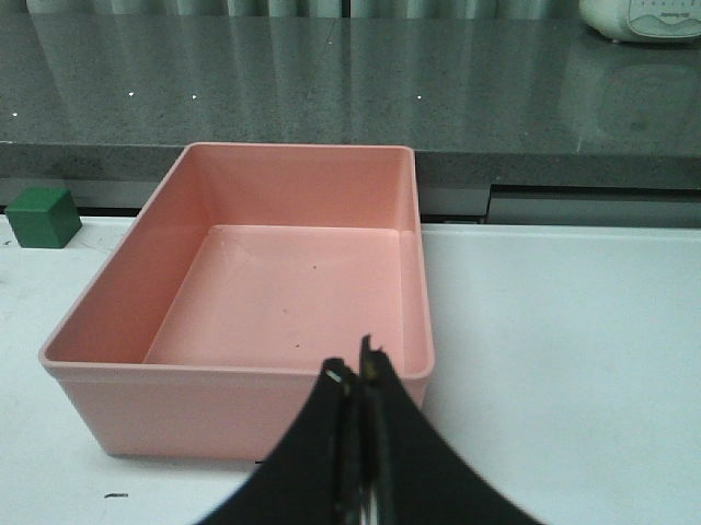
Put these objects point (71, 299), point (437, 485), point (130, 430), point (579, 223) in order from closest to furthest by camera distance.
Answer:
point (437, 485)
point (130, 430)
point (71, 299)
point (579, 223)

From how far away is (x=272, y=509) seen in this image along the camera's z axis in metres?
0.065

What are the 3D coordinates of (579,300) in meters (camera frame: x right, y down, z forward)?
(0.224, 0.049, 0.522)

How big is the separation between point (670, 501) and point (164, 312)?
42.1 cm

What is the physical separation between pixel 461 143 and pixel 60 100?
51.8 centimetres

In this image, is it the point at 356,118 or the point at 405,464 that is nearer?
the point at 405,464

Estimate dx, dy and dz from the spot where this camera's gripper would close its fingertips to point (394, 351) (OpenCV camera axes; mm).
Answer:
(38, 56, 349)

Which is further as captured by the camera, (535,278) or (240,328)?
(535,278)

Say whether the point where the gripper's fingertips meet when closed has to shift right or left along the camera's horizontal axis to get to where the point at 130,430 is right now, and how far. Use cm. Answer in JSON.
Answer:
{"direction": "left", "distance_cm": 14.7}

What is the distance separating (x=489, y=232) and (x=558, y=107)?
0.665 ft

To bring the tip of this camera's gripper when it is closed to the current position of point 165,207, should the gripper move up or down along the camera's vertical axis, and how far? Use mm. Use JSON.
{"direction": "up", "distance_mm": 72}

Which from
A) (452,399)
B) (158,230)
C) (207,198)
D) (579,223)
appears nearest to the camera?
(452,399)

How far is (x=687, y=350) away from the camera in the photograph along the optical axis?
1.535ft

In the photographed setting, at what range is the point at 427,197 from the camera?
2.075ft

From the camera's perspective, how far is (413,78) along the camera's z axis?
2.584ft

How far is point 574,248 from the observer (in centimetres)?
59.2

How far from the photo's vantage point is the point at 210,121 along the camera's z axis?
65.1cm

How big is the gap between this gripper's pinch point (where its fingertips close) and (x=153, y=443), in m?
0.305

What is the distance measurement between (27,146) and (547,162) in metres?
0.569

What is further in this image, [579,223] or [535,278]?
[579,223]

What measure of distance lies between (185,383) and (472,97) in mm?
554

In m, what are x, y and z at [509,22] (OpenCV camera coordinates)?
(0.317, -0.443, 1.058)

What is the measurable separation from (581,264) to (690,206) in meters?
0.164

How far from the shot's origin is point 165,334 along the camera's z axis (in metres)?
0.480

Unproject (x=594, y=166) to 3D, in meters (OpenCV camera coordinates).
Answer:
(0.266, -0.089, 0.584)

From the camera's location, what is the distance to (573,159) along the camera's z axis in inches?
22.83

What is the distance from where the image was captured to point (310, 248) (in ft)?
1.930
